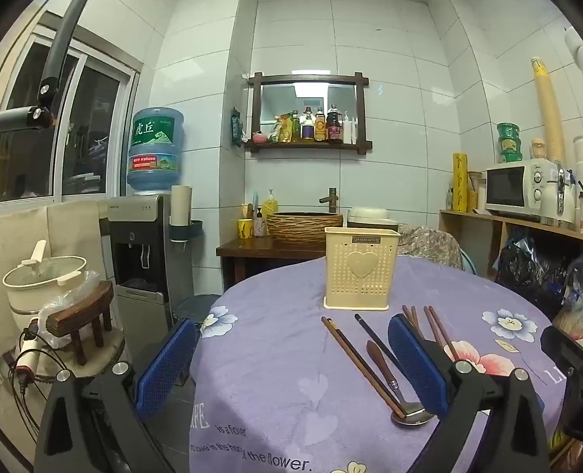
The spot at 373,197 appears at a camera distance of 1.403 meters.
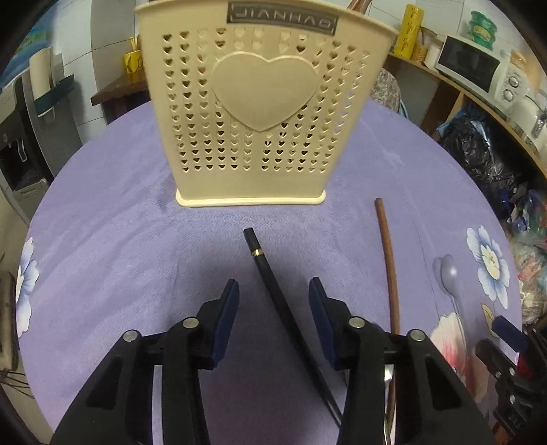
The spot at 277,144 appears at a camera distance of 0.127 meters.
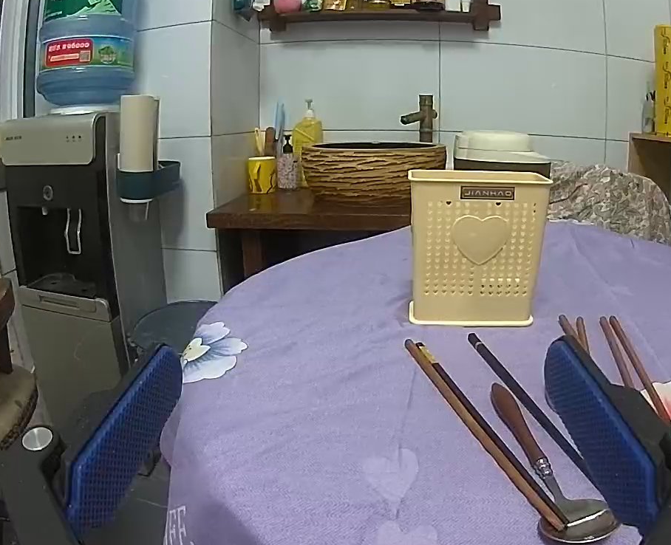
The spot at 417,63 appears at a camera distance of 1.302 meters.
